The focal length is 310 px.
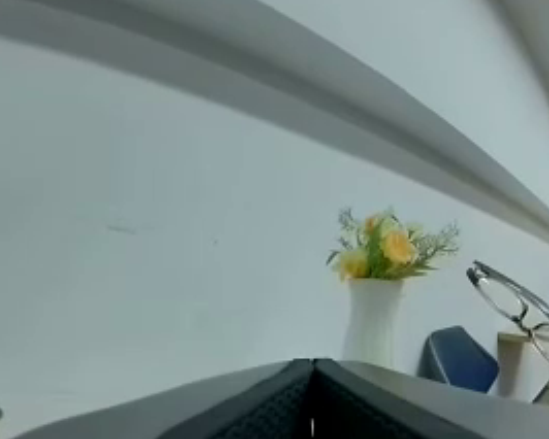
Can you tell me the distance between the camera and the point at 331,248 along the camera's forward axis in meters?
0.768

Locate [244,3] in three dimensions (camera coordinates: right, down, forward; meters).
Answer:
(-0.066, -0.421, 0.531)

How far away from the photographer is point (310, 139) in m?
0.768

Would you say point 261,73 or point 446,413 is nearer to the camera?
point 446,413

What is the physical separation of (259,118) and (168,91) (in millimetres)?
209

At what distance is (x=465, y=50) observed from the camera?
1.077m

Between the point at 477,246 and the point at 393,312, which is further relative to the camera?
the point at 477,246

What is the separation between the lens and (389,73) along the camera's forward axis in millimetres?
720

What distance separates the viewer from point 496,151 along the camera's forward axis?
1.110 meters

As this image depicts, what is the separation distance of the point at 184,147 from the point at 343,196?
0.429m

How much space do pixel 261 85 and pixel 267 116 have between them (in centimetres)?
8.0

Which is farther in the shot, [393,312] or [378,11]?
[378,11]

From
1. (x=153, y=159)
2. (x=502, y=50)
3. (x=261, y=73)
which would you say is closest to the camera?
(x=153, y=159)

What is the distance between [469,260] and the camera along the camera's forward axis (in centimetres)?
119.0

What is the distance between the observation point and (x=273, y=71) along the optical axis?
28.59 inches

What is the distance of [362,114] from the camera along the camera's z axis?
0.893 meters

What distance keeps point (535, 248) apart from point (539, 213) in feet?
0.869

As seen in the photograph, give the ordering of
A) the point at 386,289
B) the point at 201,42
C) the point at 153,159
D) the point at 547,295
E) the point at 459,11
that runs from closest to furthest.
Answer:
the point at 386,289
the point at 153,159
the point at 201,42
the point at 459,11
the point at 547,295

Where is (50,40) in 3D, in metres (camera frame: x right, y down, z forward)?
(-0.421, -0.322, 0.465)

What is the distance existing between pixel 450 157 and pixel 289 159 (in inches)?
31.54

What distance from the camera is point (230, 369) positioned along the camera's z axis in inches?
23.37

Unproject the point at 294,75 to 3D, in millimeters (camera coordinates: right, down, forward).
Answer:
(46, -373, 753)

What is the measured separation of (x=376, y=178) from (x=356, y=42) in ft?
1.309
